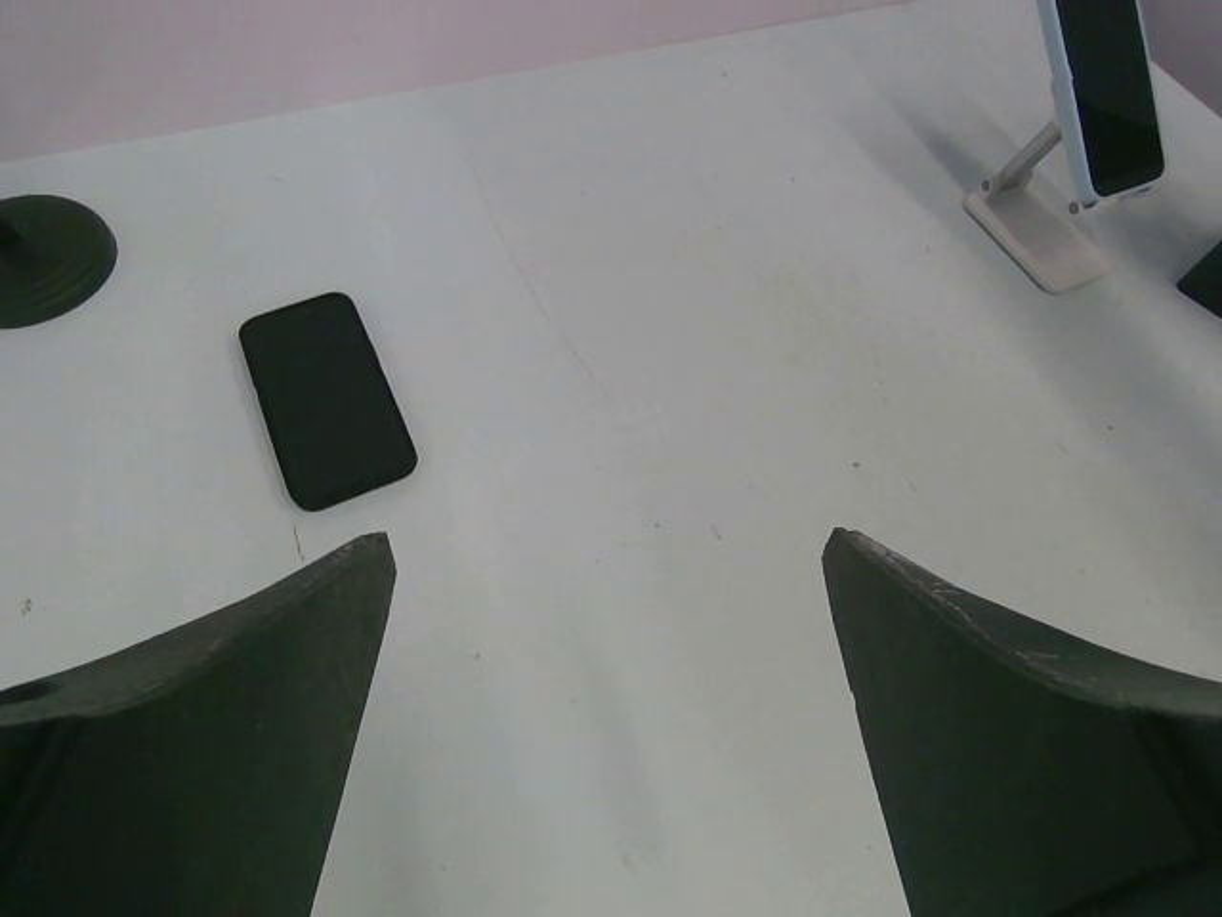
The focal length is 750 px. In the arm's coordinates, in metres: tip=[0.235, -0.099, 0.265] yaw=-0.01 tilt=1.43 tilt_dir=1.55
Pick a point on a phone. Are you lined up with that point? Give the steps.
Phone: pixel (340, 440)
Spot straight below the gripper: (589, 770)
Offset right in the picture ≈ -0.150 m
Offset up in the picture ≈ 0.181 m
Picture right, in the arm's axes = (cos(yaw), sin(yaw)) = (cos(-0.01), sin(-0.01)) = (1.000, -0.010)
Picture up, in the arm's axes = (-sin(yaw), cos(yaw)) = (0.010, 1.000)
Move = offset right × picture right + offset up × picture up = -0.150 × (1.000, -0.010) + 0.181 × (0.010, 1.000) = (-0.148, 0.182) m
Target = tip + move = (0.235, -0.099) + (-0.148, 0.182) = (0.087, 0.083) m
Distance to move = √((-0.148)² + 0.182²) = 0.235 m
Lined up (within 0.02 m)? 0.235 ≥ 0.02, so no
